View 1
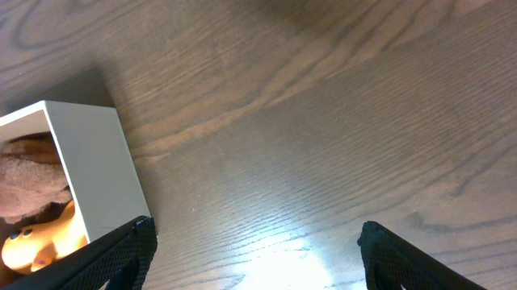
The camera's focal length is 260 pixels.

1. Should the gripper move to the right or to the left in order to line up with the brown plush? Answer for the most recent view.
Left
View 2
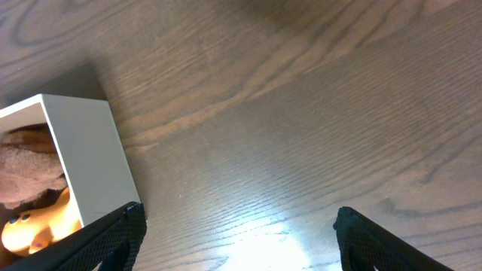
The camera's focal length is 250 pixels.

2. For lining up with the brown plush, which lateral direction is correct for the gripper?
Left
